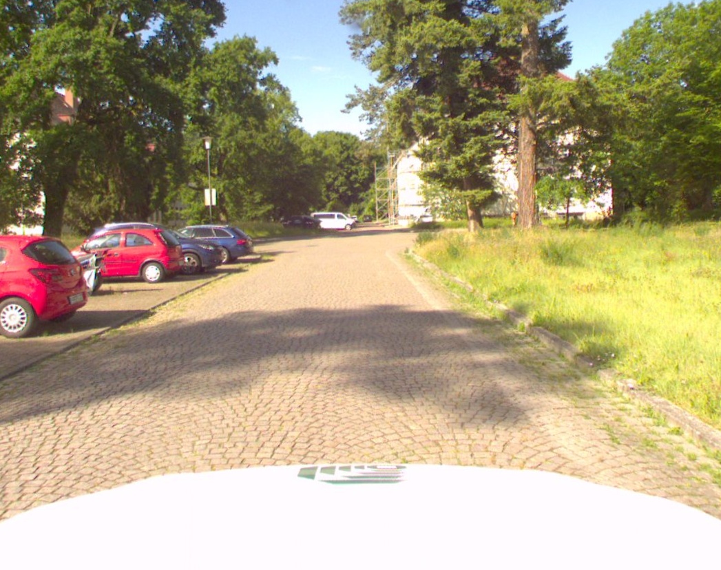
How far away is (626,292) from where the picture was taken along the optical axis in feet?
34.6

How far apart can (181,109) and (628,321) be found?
127 feet

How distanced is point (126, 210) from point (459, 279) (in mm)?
47997

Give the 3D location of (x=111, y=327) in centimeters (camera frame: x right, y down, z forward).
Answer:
(-399, 63, 1068)

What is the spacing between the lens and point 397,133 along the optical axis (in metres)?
33.3

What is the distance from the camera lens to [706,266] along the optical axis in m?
14.0

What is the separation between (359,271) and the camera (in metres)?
18.4

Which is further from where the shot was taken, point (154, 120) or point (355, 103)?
point (154, 120)

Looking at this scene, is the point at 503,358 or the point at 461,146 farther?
the point at 461,146

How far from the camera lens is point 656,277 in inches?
511

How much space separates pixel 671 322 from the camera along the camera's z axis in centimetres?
787

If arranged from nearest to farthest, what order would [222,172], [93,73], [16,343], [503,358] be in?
[503,358] < [16,343] < [93,73] < [222,172]

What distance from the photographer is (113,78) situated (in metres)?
34.6

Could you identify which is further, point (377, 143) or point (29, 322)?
point (377, 143)

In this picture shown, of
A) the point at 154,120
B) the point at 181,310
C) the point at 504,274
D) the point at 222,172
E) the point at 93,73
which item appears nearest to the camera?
the point at 181,310

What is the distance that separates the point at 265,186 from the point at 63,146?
41758mm

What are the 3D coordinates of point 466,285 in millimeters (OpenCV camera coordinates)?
(2144, -37, 13821)

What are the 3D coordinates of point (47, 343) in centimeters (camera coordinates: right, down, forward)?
(-427, 77, 910)

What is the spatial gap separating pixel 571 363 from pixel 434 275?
1037 centimetres

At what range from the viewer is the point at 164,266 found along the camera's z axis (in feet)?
57.7

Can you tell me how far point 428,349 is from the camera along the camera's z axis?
7.58 meters

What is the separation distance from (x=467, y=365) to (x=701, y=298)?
4515mm

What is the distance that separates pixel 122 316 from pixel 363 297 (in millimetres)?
4277
